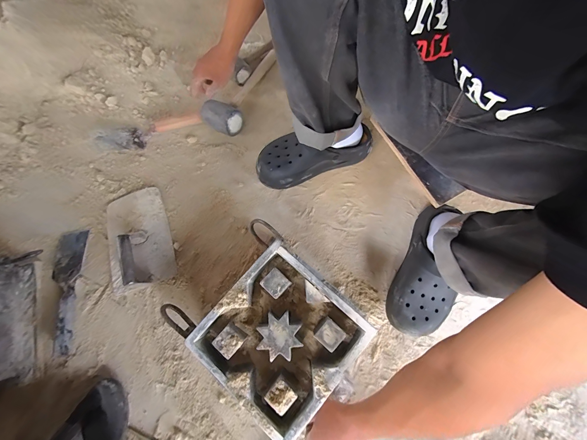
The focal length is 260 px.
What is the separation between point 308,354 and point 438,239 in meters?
0.31

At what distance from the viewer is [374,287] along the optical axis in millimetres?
562

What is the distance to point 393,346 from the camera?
1.756 ft

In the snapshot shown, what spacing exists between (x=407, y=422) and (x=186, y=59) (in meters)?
0.97

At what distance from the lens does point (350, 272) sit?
1.878ft

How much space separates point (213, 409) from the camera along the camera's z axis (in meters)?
0.51

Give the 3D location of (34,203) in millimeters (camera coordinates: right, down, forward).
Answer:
(-624, -40, 621)

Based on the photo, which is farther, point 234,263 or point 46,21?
point 46,21

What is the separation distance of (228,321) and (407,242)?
412 millimetres

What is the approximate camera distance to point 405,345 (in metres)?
0.53

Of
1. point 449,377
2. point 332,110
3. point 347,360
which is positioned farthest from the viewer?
point 332,110

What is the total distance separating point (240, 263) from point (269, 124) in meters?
0.37

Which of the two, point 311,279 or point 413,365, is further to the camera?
point 311,279

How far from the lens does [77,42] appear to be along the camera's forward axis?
2.298ft

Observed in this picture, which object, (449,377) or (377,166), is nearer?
(449,377)

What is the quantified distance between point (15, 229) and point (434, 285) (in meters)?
0.94

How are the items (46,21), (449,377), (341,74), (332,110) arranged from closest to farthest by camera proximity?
1. (449,377)
2. (341,74)
3. (332,110)
4. (46,21)

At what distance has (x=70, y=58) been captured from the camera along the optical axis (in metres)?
0.69

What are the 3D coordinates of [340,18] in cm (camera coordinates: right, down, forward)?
(5.0, -21.3, 27.2)

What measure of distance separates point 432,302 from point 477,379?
0.29 meters

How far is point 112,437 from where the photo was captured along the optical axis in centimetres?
48.2

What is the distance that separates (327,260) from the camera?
0.58 m

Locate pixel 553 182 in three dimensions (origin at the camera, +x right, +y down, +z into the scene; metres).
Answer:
(0.277, -0.039, 0.274)
